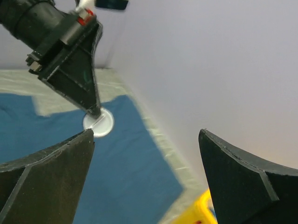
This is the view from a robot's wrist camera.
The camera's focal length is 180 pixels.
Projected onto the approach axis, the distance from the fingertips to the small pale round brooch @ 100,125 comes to 0.069 m.
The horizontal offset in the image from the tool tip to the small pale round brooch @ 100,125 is 0.070 m to the left.
